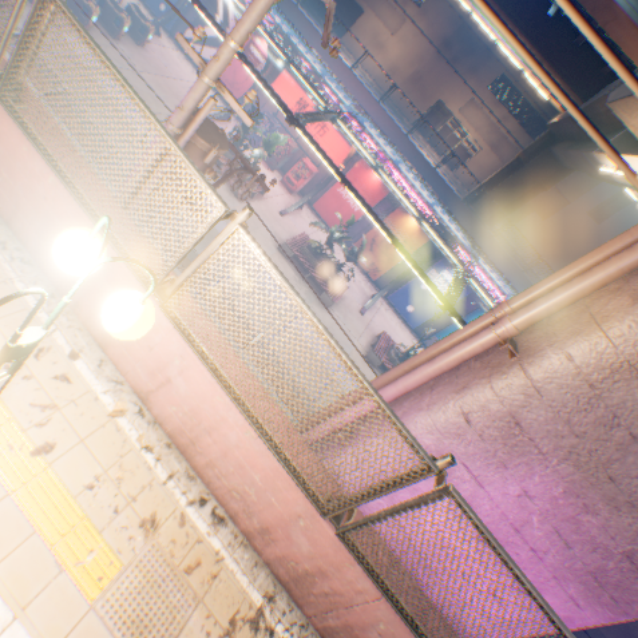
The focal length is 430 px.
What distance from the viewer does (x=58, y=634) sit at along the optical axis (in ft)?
9.94

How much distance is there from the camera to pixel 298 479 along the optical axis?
12.8ft

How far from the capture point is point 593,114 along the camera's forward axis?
17996 millimetres

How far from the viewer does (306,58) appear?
1728 centimetres

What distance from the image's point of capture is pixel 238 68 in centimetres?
2516

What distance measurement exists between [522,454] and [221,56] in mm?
5687

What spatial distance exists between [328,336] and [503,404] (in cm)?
256

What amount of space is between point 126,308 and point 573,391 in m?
4.26

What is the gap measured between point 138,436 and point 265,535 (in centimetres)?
157

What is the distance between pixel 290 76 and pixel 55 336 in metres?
25.0

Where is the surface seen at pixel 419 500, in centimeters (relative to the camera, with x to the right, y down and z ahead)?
(74, 136, 349)

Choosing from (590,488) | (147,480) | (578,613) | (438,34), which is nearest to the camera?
(147,480)

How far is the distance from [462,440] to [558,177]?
103ft

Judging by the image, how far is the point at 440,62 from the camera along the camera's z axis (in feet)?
129

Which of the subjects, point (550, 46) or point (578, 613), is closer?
point (578, 613)

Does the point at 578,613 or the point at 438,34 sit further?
the point at 438,34

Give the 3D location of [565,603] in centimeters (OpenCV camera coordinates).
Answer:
(272, 315, 544)

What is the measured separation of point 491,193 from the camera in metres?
31.7

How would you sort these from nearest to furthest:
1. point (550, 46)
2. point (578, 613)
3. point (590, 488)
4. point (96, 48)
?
point (96, 48) → point (590, 488) → point (578, 613) → point (550, 46)

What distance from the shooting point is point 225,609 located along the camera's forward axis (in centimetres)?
401

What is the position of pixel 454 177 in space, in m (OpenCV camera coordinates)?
(12.96, -13.99, 41.82)

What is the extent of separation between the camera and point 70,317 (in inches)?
166

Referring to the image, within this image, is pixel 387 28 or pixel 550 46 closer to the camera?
pixel 550 46
